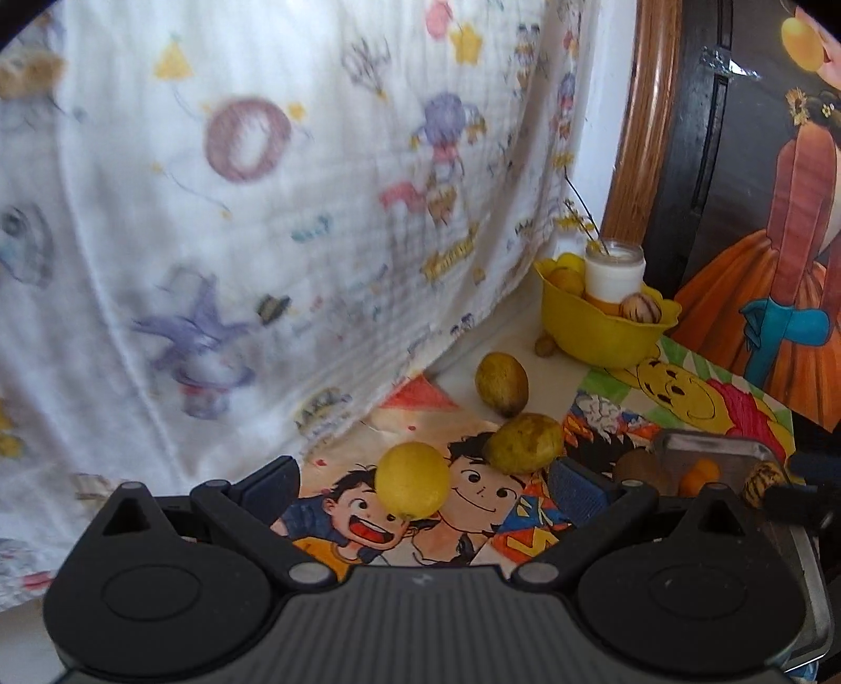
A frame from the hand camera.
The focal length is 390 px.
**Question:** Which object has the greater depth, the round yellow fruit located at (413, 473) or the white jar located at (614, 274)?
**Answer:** the white jar

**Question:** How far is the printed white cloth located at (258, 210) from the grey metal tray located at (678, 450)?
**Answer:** 45.7 centimetres

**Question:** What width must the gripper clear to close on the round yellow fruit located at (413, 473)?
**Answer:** 5.3 centimetres

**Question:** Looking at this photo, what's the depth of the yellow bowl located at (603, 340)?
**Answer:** 44.3 centimetres

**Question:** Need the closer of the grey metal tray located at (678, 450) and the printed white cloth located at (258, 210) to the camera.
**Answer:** the printed white cloth

